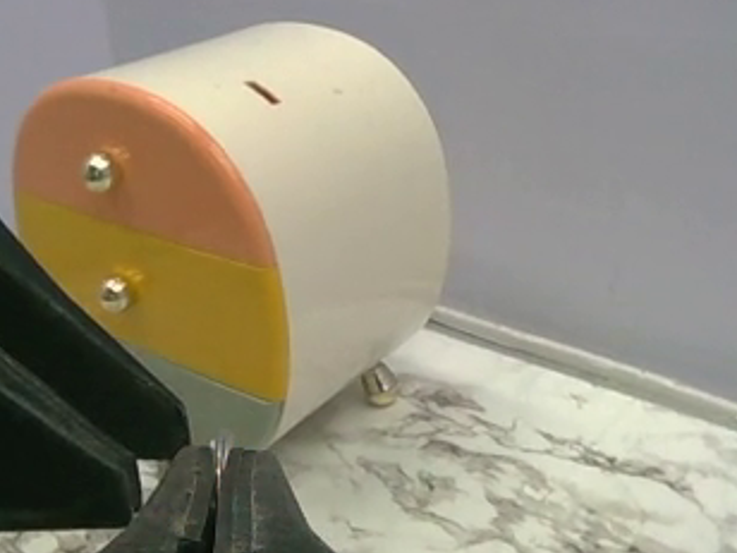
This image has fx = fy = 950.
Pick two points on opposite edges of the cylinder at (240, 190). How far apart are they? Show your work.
Actual size ≈ 23.3 cm
Edge pixels: (129, 63), (385, 355)
Size in pixels = √((385 − 129)² + (355 − 63)²) = 388 px
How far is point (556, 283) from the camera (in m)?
0.707
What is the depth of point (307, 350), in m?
0.514
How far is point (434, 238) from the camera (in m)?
0.588
